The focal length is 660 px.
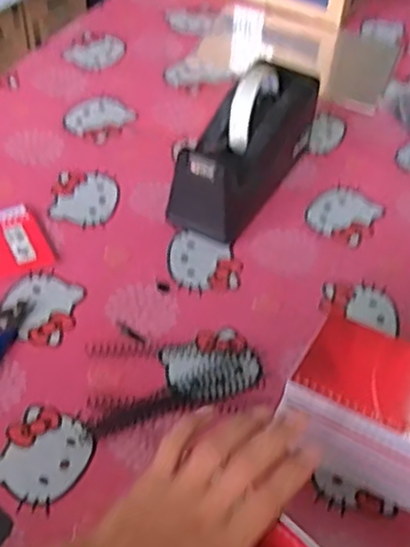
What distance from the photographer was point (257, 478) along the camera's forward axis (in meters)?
0.37

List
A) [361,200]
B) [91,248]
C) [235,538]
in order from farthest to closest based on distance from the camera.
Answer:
[361,200]
[91,248]
[235,538]

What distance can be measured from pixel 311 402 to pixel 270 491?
0.10m

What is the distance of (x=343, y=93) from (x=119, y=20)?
0.34m

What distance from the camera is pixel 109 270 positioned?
2.152ft

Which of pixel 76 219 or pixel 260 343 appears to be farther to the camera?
pixel 76 219

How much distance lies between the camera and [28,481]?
49.4 cm

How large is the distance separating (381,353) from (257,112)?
12.15 inches

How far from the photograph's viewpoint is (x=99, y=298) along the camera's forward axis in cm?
62.9

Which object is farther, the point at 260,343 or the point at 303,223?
the point at 303,223

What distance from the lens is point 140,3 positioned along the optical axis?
103.7 cm

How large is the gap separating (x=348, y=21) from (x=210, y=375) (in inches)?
26.99

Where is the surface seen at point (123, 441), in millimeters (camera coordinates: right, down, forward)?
(-66, 136, 521)

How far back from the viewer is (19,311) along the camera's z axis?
612 millimetres

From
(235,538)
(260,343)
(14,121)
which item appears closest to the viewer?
(235,538)

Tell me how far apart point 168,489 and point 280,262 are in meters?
0.34

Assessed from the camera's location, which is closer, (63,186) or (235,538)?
(235,538)

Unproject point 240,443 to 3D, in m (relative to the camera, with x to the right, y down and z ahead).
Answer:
(0.021, 0.101, 0.380)

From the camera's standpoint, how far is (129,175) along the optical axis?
758mm

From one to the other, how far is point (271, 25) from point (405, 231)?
1.477ft

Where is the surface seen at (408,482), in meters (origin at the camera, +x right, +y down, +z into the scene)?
(0.152, 0.155, 0.474)

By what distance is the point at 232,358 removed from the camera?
1.911 feet

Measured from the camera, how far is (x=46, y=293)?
0.63 meters
